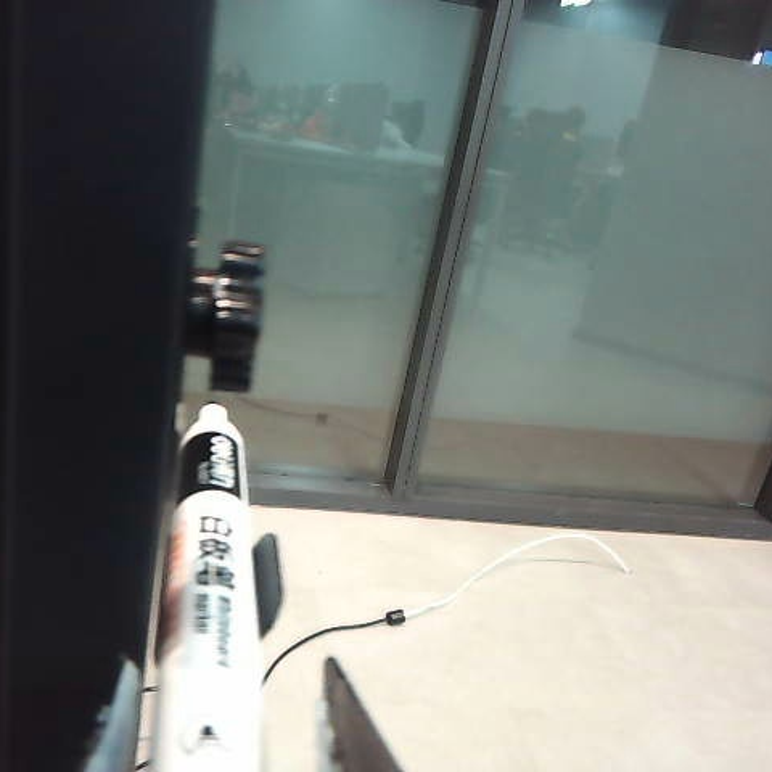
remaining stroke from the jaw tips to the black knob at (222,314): 0.028 m.
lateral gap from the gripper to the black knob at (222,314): 0.002 m to the left.
